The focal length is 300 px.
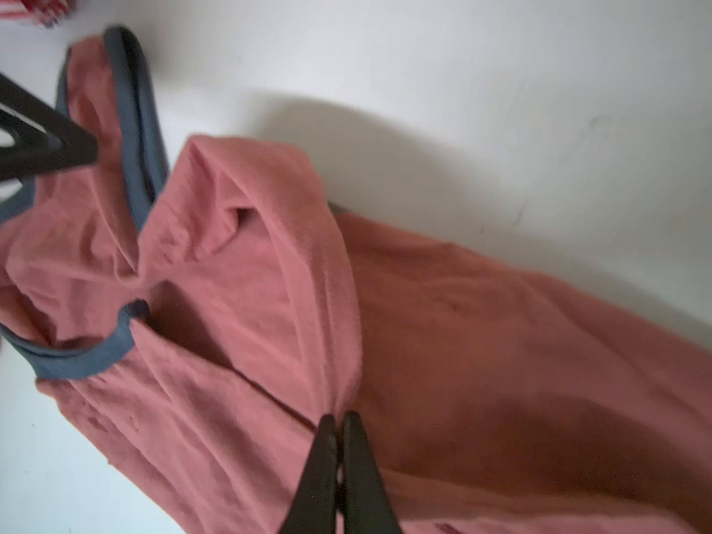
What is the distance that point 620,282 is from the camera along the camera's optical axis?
0.460ft

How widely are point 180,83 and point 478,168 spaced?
19.9 cm

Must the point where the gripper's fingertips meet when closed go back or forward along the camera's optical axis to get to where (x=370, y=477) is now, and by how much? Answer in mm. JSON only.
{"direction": "back", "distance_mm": 26}

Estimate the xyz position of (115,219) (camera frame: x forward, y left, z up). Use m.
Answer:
(0.183, 0.156, 0.029)

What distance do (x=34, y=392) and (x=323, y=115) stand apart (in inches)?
13.56

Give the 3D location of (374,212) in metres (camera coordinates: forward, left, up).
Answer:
(0.165, -0.010, 0.028)

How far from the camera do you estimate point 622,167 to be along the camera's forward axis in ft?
0.456

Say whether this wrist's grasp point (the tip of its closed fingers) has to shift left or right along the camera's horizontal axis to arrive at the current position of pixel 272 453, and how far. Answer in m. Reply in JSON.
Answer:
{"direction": "left", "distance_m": 0.042}

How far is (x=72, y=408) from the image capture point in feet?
0.703

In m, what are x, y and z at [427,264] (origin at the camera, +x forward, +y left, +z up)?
(0.153, -0.036, 0.002)

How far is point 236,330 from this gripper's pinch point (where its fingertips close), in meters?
0.102

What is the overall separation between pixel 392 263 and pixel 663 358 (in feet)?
0.376

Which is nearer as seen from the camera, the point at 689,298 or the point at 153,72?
the point at 689,298

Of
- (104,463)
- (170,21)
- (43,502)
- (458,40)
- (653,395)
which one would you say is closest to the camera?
(653,395)

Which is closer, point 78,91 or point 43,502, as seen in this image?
point 78,91

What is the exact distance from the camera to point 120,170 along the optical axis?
19.7 cm

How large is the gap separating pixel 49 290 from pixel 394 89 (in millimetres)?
293

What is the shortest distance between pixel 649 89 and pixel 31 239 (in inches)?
15.13

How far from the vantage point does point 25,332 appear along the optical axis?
0.756 ft

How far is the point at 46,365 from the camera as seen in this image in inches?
8.44

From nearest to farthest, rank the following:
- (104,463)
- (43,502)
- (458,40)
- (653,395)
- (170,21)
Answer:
(653,395) < (458,40) < (170,21) < (104,463) < (43,502)

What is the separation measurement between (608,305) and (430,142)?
0.105 metres

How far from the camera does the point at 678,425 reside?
0.425 feet

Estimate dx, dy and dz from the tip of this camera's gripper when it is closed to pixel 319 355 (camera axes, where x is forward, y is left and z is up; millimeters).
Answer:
(9, 6, 20)

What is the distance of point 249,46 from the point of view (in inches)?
7.12

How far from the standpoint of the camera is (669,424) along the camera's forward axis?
13.0cm

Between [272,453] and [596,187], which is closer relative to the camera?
[596,187]
